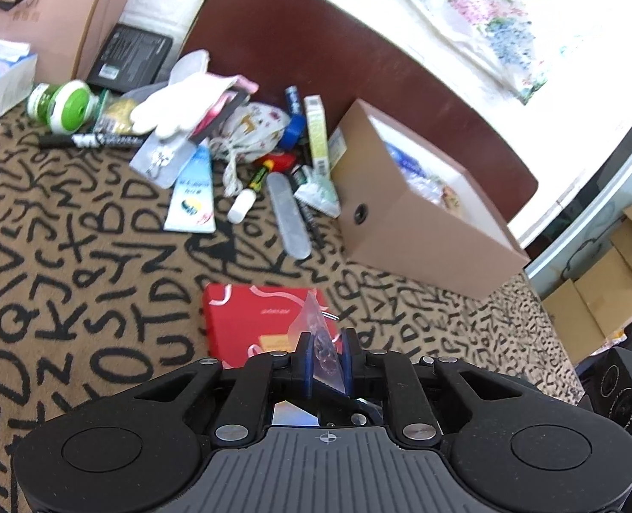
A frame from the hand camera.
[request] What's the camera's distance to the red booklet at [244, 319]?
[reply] Roughly 21.8cm from the viewpoint.
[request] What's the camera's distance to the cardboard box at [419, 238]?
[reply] Roughly 36.7cm from the viewpoint.
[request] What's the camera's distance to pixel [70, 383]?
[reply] Roughly 13.6cm from the viewpoint.
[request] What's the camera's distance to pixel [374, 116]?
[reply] Roughly 50.9cm from the viewpoint.
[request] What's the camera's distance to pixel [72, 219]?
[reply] Roughly 20.6cm from the viewpoint.
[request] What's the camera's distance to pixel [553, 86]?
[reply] Roughly 52.2cm from the viewpoint.
